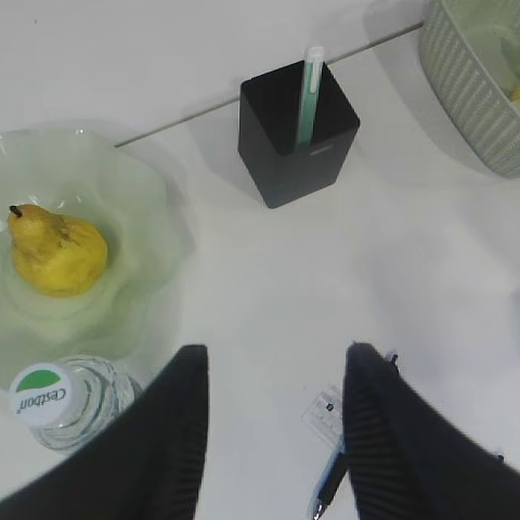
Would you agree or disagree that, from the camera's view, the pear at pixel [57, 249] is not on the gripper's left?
disagree

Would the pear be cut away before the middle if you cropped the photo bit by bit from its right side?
no

